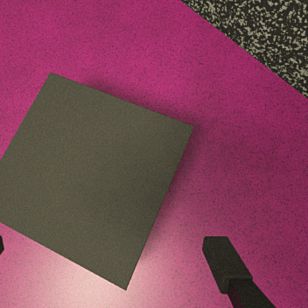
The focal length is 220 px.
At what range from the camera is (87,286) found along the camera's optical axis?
0.24m

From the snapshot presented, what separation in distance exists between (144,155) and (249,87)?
176mm

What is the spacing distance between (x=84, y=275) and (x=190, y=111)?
0.23m

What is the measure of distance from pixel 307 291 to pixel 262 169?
0.415 feet

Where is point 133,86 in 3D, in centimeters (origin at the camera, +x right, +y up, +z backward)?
(-2.8, 8.8, -29.0)

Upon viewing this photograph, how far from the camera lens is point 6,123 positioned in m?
0.28

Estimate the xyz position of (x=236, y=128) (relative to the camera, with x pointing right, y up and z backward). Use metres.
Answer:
(0.096, 0.030, -0.278)

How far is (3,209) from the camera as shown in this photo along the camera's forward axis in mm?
187

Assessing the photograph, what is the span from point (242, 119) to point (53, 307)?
30.0 cm

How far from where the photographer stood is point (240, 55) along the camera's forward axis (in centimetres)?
30.0

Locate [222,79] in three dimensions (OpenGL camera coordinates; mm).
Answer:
(85, 94, -293)

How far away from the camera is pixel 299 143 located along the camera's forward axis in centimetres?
27.4

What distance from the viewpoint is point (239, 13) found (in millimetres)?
593

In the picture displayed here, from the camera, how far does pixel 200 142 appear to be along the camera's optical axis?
27.4cm

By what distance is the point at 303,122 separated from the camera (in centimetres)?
28.0

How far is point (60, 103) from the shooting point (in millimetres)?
210
